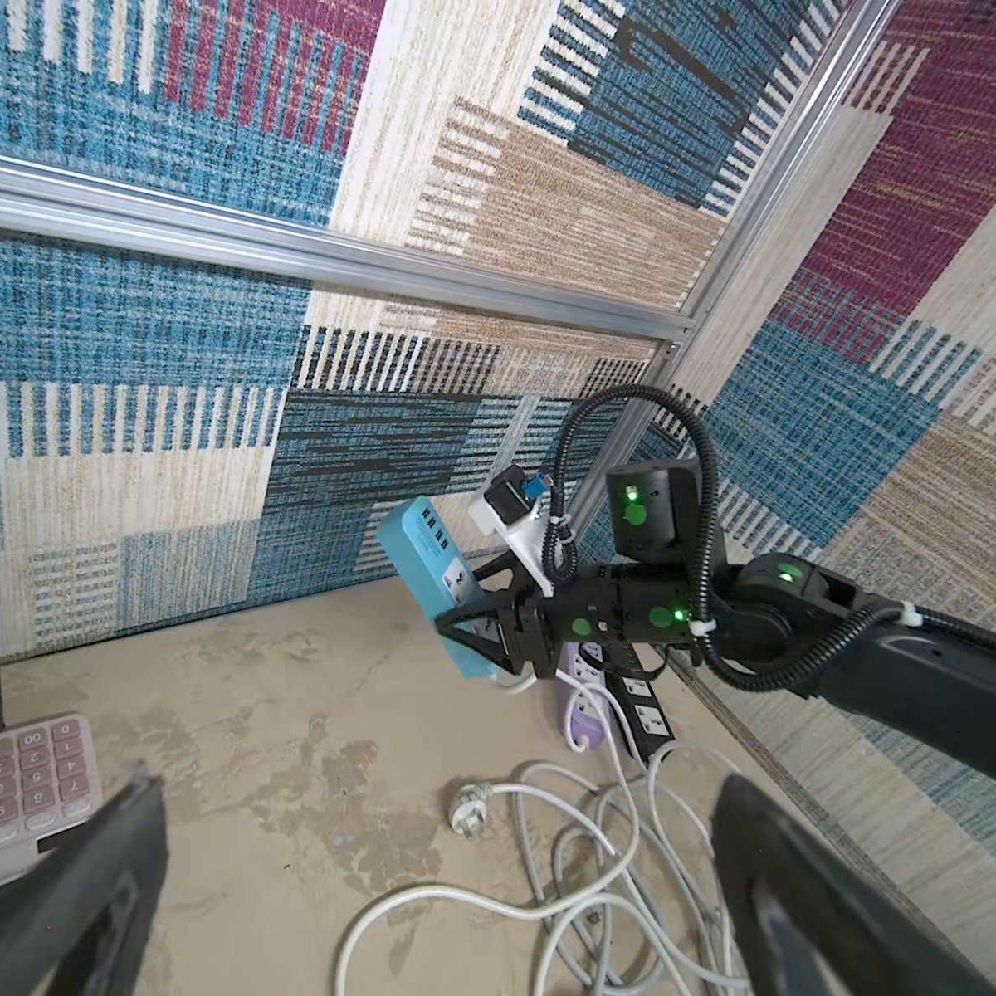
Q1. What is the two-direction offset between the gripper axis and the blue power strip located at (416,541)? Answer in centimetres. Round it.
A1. 2 cm left, 15 cm down

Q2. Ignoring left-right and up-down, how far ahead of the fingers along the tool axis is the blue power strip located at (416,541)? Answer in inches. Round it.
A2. 12 in

